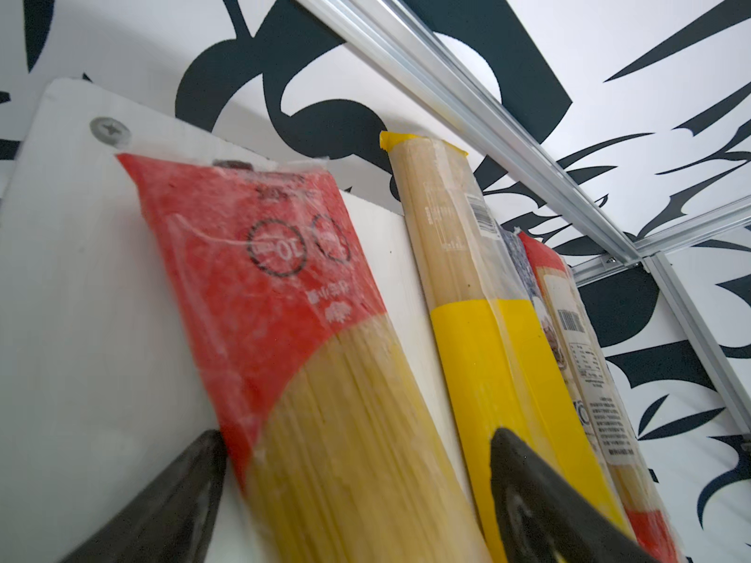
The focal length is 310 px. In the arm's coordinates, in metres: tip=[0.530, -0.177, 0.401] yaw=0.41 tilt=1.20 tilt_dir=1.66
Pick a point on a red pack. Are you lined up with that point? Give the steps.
Red pack: pixel (263, 254)
Where the gripper would land if lowered straight down: (352, 448)
Error right in the image ≈ -0.038 m
Error up in the image ≈ 0.050 m
Image right, in the arm's axes = (cos(yaw), sin(yaw)) = (cos(0.41), sin(0.41)) = (0.917, 0.399)
Image up, in the arm's axes = (-sin(yaw), cos(yaw)) = (-0.399, 0.917)
Move = error right × image right + error up × image up = -0.038 × (0.917, 0.399) + 0.050 × (-0.399, 0.917) = (-0.055, 0.031) m
Target = tip + move = (0.530, -0.177) + (-0.055, 0.031) = (0.475, -0.146) m
Length of the move = √((-0.055)² + 0.031²) = 0.063 m
Lined up (within 0.02 m)? 0.063 ≥ 0.02, so no
